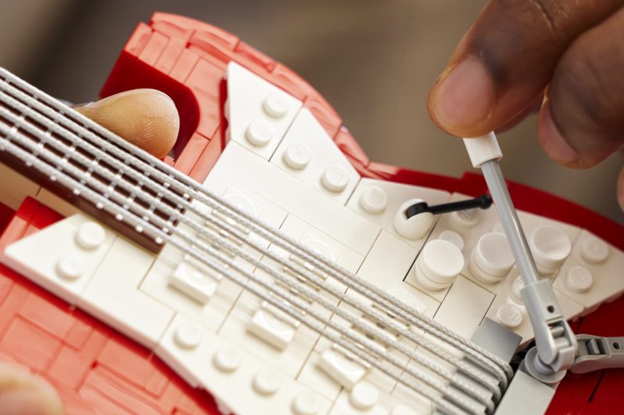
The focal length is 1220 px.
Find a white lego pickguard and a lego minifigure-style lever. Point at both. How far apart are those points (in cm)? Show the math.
White lego pickguard: at (288, 358), depth ≈ 20.8 cm
Lego minifigure-style lever: at (524, 260), depth ≈ 22.2 cm
Offset in the image plane ≈ 4.5 cm
Depth offset = 22.2 - 20.8 = 1.4 cm
Distance = √(offset in the image plane² + depth offset²) = √(4.5² + 1.4²) = 4.7 cm
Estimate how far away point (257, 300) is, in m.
0.212
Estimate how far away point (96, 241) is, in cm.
20.8
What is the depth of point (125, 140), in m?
0.223
